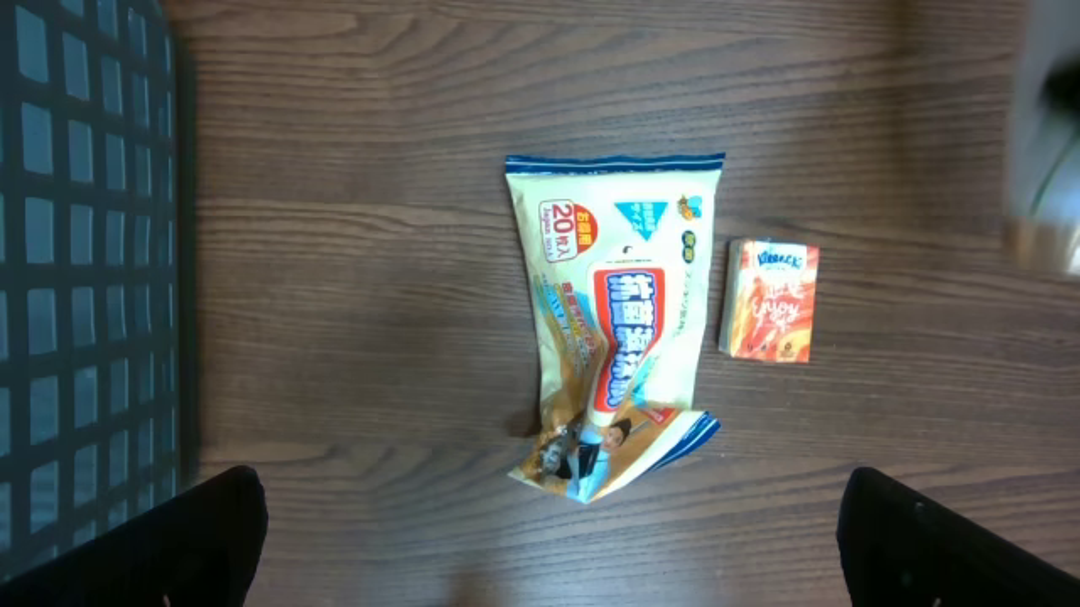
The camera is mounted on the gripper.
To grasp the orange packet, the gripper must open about 0.05 metres.
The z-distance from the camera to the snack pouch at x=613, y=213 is 0.33 metres.
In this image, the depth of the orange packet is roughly 0.34 metres.
